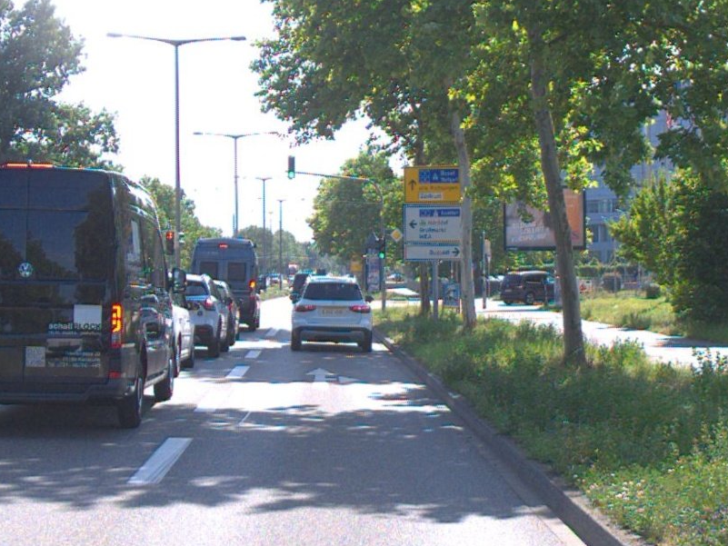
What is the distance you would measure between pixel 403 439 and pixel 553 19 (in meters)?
7.48

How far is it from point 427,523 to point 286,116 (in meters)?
39.6

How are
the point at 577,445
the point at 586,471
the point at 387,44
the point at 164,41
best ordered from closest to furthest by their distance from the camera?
the point at 586,471 → the point at 577,445 → the point at 387,44 → the point at 164,41

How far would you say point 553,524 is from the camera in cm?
951

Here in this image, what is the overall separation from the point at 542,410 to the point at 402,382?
29.9 ft

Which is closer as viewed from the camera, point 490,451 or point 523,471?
point 523,471

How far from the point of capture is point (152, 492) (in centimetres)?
1063

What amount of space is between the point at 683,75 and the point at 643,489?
14646 mm

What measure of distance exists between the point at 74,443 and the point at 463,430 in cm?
418

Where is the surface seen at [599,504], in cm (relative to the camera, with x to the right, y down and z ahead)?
(146, 137, 911)

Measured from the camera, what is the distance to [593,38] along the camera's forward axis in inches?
772

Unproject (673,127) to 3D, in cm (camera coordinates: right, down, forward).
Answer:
(405, -181, 1925)

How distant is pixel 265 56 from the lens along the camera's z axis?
163 feet

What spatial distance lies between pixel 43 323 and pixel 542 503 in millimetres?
5817

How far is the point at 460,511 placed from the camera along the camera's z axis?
1011 centimetres

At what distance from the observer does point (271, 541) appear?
8768mm

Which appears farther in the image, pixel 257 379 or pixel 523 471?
pixel 257 379

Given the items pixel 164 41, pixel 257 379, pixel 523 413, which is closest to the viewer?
pixel 523 413

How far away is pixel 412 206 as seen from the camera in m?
47.7

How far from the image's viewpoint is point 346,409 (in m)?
17.7

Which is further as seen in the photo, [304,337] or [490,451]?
[304,337]

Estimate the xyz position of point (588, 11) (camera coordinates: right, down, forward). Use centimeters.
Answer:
(284, -316, 1861)

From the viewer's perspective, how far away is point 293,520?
31.4 feet
